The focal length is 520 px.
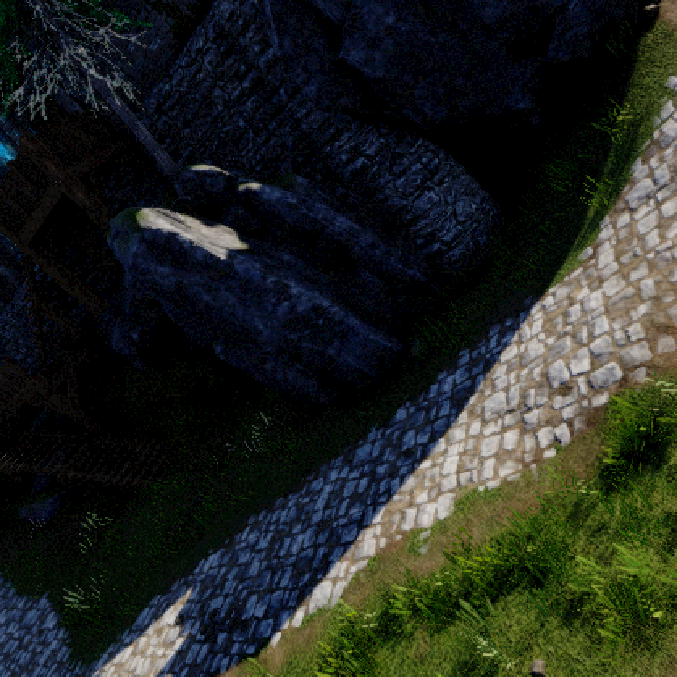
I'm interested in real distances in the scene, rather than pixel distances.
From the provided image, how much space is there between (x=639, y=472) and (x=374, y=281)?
24.0 ft

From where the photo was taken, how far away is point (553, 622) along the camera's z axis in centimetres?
526

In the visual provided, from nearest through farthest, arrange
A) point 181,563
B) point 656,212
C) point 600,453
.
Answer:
point 600,453
point 656,212
point 181,563

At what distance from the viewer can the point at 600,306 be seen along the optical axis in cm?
765

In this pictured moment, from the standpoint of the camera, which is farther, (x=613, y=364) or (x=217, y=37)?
(x=217, y=37)

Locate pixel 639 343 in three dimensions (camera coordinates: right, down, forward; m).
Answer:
(3.70, 0.07, 6.72)

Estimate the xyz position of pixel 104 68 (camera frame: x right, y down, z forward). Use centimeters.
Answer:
(-639, -730, 1372)

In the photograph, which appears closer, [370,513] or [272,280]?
[370,513]

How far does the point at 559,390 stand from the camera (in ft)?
23.9

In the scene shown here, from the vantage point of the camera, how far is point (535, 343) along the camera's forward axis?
836 cm

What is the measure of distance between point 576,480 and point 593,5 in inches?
332

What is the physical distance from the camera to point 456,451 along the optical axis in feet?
26.5

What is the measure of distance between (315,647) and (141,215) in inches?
330

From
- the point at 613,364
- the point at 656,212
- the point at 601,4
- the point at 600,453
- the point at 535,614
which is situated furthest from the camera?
the point at 601,4

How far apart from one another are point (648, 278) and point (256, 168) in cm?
950

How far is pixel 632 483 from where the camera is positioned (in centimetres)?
537

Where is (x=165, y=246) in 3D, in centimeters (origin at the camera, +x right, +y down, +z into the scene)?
(-354, -186, 1030)

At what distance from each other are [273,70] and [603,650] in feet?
39.0

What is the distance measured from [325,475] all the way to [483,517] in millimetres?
3934

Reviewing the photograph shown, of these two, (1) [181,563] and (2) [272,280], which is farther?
(1) [181,563]

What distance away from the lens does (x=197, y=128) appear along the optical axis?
13557mm

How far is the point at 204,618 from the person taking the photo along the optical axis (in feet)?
30.4

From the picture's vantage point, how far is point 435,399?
9461 millimetres
